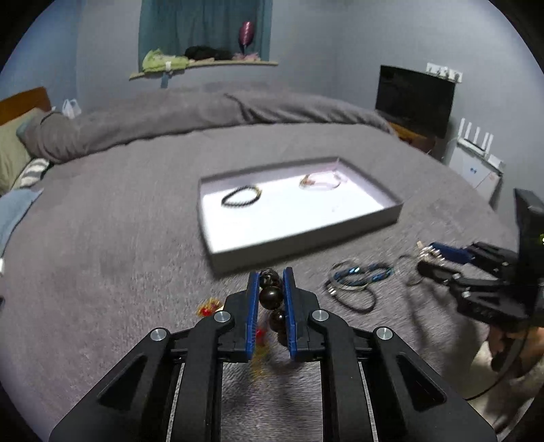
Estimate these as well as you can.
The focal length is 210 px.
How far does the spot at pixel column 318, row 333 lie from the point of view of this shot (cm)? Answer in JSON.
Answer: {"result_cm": 7.0}
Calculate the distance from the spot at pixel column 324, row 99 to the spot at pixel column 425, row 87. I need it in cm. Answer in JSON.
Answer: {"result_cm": 95.3}
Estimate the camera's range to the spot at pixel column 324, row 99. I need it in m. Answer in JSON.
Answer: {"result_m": 0.815}
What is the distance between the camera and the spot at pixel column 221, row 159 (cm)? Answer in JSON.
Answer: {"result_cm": 47.4}
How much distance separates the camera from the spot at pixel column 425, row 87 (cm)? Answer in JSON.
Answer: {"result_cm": 93.5}
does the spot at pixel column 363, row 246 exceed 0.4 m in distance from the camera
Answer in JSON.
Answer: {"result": false}
